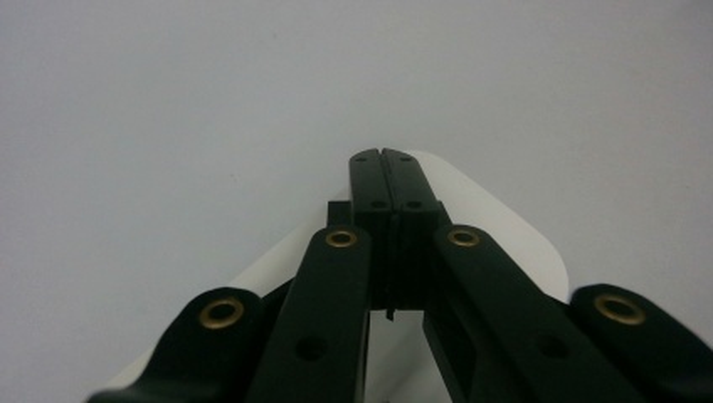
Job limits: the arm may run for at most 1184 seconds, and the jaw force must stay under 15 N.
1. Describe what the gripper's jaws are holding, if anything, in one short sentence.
The jaws are closed together with nothing visible held between them.
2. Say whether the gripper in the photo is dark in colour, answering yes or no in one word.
Yes
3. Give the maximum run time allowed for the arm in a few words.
1184 seconds
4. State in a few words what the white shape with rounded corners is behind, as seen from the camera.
behind the dark gripper
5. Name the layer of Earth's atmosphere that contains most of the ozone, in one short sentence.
Most of the ozone is in the stratosphere.
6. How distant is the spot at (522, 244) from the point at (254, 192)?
Approx. 104 mm
